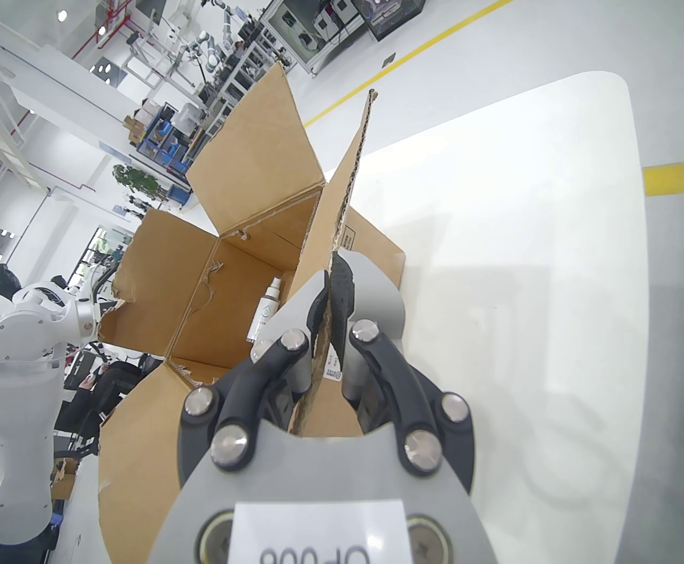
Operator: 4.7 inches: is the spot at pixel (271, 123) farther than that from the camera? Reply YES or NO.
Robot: YES
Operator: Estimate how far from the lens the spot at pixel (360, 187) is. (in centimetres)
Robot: 49.3
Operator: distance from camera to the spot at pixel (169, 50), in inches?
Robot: 178.0
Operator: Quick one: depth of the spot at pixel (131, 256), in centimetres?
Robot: 38.3
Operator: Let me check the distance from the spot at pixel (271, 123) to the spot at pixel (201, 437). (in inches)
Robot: 11.4
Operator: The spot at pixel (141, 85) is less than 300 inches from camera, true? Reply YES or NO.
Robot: YES
